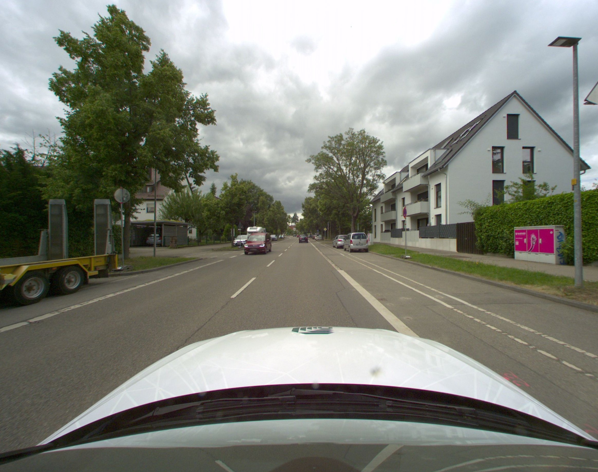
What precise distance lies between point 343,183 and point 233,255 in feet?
67.8

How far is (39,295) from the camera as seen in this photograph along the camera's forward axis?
20.7 feet

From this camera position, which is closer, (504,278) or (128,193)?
(504,278)

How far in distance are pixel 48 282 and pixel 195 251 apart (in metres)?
17.3

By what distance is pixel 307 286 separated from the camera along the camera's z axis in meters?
7.39

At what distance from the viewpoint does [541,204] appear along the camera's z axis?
35.7 ft

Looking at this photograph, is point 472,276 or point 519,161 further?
point 519,161

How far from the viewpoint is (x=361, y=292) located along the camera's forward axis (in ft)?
21.3

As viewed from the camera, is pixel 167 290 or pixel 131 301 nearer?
pixel 131 301

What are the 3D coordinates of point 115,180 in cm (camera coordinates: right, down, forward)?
(-819, -247, 1145)

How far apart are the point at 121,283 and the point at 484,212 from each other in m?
17.9

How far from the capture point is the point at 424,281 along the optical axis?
7.69 m

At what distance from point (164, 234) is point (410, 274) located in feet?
82.6

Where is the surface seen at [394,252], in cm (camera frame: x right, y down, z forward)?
(680, 118, 1737)

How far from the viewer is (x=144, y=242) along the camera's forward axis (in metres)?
28.5

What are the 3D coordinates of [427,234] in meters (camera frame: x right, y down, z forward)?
(11.76, -0.13, 22.34)

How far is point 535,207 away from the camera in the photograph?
11.2 meters

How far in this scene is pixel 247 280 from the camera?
28.0 ft

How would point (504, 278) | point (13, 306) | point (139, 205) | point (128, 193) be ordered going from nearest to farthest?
point (13, 306), point (504, 278), point (128, 193), point (139, 205)

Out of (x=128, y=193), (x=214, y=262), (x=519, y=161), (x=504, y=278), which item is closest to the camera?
(x=504, y=278)

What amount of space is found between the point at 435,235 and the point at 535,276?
564 inches

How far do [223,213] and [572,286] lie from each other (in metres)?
25.1

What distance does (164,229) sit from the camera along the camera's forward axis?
87.1 feet
